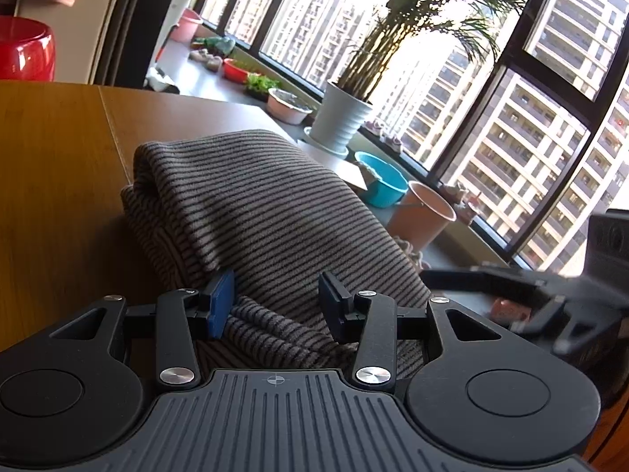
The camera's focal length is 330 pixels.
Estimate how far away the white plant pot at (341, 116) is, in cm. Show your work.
Actual size ≈ 26.4 cm
Edge pixels: (318, 109), (356, 131)
Size in pixels = √((356 - 318)² + (131 - 109)²) = 44 px
Distance = focal length · actual size / size in pixels = 330 · 26.4 / 44 = 198.0 cm
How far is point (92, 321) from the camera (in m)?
0.083
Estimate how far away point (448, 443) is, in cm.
3.8
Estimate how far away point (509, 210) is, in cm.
160.7
